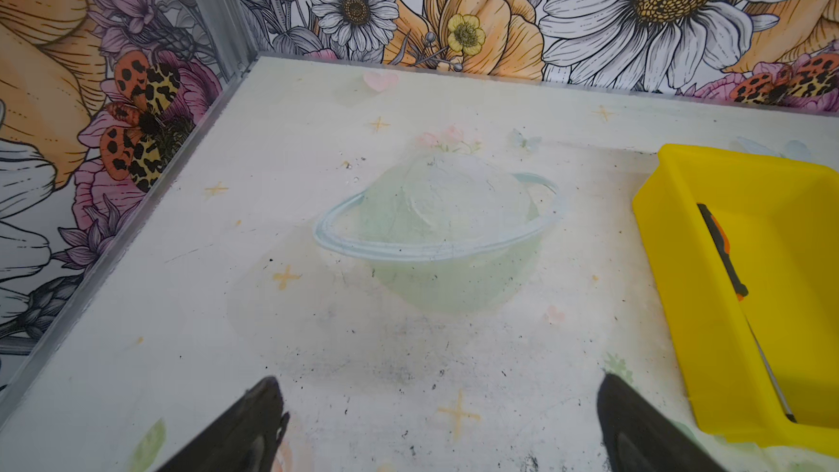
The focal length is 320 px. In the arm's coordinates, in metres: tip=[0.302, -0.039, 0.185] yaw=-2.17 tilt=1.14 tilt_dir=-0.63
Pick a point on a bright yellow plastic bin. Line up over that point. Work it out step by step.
Bright yellow plastic bin: at (824, 269)
Where the gripper would land: (423, 452)
Gap right in the image ≈ 0.386 m
Gap up in the image ≈ 0.134 m
Image right, in the arm's axes = (cos(yaw), sin(yaw)) = (cos(-2.17), sin(-2.17)) = (-0.564, -0.826)
Image up, in the arm's axes = (-sin(yaw), cos(yaw)) = (0.826, -0.564)
Move = gap right * image right + gap up * image up = 0.386 * (-0.564, -0.826) + 0.134 * (0.826, -0.564) = (-0.107, -0.394) m
Goal = tip + move = (0.302, -0.039) + (-0.107, -0.394) = (0.195, -0.433) m
Length of the move = sqrt((-0.107)^2 + (-0.394)^2) = 0.408 m
Already lined up (within 0.02 m)? 0.408 >= 0.02, so no
